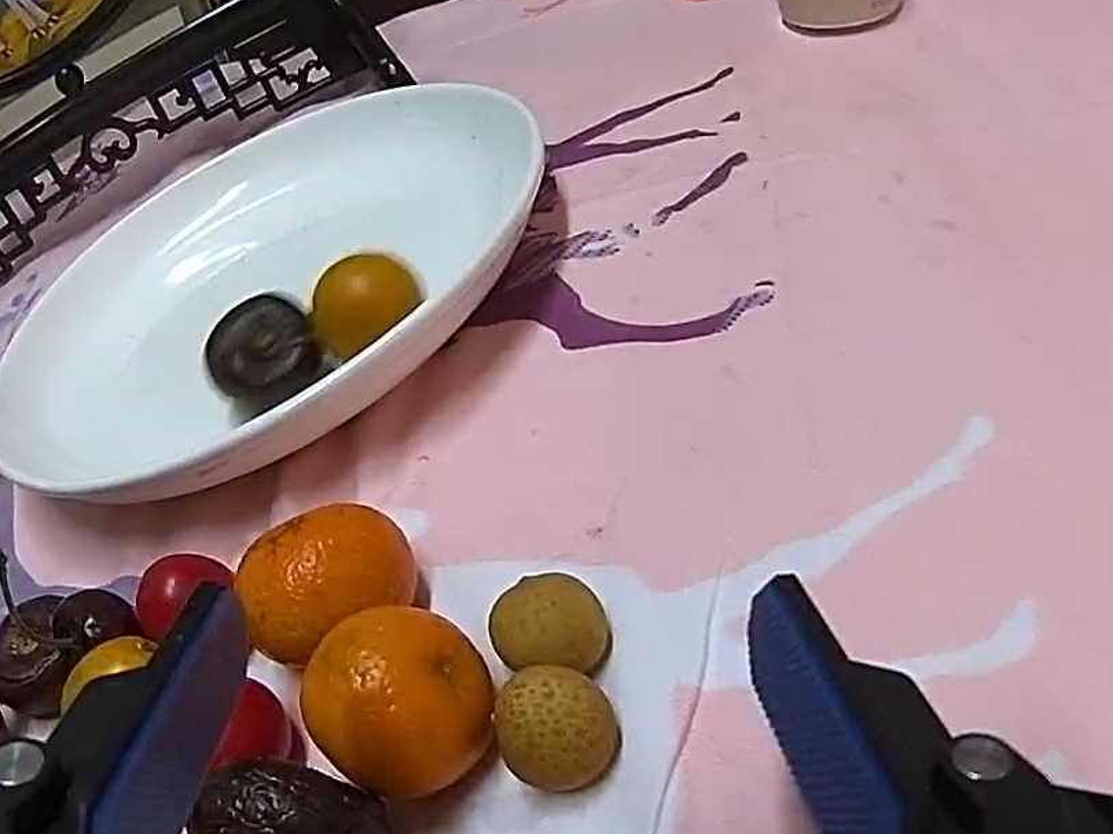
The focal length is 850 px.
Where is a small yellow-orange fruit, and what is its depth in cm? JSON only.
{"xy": [364, 300], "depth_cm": 26.9}
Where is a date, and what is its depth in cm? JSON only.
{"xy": [294, 825], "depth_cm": 13.9}
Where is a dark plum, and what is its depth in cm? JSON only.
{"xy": [261, 345], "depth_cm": 27.6}
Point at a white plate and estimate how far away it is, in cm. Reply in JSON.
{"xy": [186, 246], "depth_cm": 40.9}
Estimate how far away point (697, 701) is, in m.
0.162
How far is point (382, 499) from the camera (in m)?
0.240
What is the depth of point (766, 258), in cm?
25.7
